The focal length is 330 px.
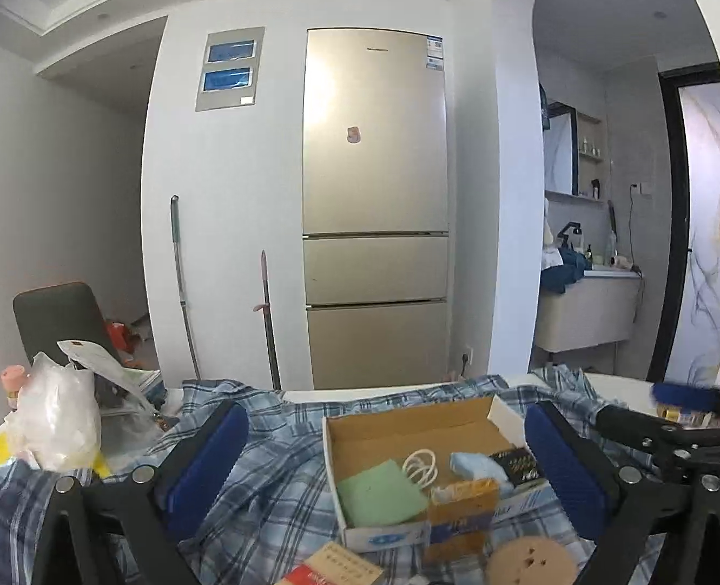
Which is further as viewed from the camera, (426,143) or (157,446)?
(426,143)

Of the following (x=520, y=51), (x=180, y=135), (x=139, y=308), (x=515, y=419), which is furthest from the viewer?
(x=139, y=308)

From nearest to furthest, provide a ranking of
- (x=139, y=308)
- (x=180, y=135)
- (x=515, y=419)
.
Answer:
(x=515, y=419)
(x=180, y=135)
(x=139, y=308)

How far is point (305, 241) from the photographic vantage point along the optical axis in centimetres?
112.6

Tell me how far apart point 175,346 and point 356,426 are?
5.290 feet

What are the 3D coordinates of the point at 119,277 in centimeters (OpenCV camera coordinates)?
(-243.6, -17.9, 271.5)

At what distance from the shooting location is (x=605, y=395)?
1.477ft

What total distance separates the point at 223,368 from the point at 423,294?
1.175 meters

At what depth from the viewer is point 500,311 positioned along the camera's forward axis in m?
1.349

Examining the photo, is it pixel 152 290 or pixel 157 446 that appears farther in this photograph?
pixel 152 290

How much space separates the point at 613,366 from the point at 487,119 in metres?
1.857

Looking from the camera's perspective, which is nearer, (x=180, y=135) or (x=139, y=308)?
(x=180, y=135)

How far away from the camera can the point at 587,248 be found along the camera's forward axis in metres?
1.790

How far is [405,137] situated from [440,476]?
1.083 meters

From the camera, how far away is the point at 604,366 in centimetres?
187.9

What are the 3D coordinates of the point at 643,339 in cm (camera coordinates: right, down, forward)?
(179.2, 27.8, 152.2)

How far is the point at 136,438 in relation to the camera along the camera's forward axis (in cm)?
32.6

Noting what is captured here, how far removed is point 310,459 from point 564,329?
1484 mm

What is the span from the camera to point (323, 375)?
48.55 inches

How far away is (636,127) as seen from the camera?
1.388 m

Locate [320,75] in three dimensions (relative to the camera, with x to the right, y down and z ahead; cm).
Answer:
(-15.6, -77.5, 100.2)

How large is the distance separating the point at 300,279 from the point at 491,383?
4.116 ft

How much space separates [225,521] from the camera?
240 millimetres
